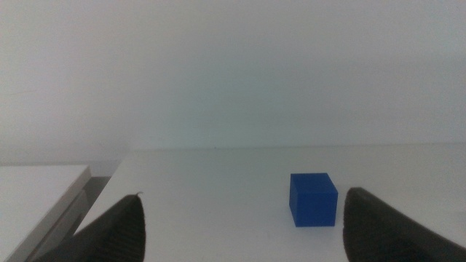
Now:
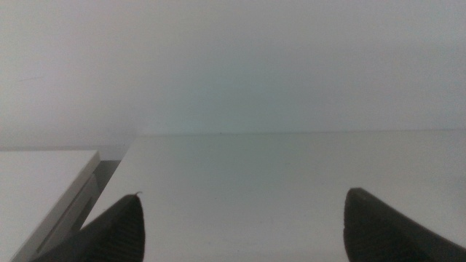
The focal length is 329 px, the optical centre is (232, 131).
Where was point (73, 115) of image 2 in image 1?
[64, 129]
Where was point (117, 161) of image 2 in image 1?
[108, 177]
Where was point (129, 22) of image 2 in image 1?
[124, 35]
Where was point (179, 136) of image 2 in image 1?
[173, 150]
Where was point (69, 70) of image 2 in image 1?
[62, 83]
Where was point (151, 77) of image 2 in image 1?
[144, 90]
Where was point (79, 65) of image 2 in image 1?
[71, 78]
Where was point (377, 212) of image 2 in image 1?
on the gripper
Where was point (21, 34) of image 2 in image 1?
[14, 47]
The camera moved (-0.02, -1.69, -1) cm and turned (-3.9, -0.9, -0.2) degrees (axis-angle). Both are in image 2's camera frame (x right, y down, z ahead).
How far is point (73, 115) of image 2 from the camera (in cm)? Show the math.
In image 1: (64, 129)
Lens distortion: small
With the camera's turn undone = (64, 129) rotated by (3.9, 0.9, 0.2) degrees = (70, 106)
Disparity in y = 106 - 115 = -9 px, too small to triangulate
Depth ≈ 65.9 cm
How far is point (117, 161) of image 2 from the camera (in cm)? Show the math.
In image 1: (108, 177)
Lens distortion: small
With the camera's turn undone = (108, 177) rotated by (3.9, 0.9, 0.2) degrees = (115, 154)
Disparity in y = 154 - 161 = -7 px, too small to triangulate
Depth ≈ 69.5 cm
